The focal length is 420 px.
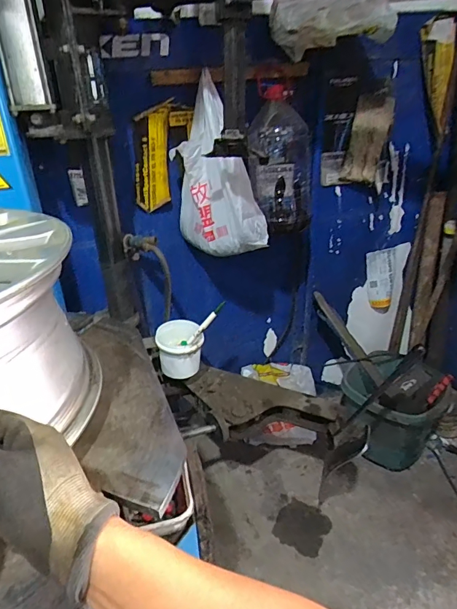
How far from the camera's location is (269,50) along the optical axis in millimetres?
989

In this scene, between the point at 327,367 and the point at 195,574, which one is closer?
the point at 195,574

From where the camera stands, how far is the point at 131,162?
104.9 cm

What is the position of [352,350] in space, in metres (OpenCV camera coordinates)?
(0.403, 0.150, 1.345)

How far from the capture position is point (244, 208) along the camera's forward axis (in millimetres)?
979

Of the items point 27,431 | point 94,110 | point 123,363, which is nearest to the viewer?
point 27,431

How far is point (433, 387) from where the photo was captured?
1.23m

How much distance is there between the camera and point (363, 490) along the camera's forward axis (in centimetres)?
120.7

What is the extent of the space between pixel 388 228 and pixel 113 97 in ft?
2.84

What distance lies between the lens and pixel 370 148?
1122mm

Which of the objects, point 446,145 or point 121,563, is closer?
point 121,563

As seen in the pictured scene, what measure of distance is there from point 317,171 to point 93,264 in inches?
26.35

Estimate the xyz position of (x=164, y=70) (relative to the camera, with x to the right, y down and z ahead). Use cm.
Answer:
(-14.9, -54.4, 96.6)

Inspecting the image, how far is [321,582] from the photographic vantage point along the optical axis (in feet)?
3.24

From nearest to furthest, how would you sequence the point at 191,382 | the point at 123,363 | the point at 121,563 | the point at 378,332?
the point at 121,563, the point at 123,363, the point at 191,382, the point at 378,332

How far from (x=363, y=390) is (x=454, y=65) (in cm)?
94.7

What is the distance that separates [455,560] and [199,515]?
766mm

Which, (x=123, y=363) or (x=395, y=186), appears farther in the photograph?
(x=395, y=186)

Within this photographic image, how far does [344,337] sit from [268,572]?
0.69 metres

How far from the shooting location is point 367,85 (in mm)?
1102

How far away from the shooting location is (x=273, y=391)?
1.15 meters

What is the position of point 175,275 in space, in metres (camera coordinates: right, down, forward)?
(-0.156, -0.085, 1.236)

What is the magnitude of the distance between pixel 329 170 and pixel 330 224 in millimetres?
160
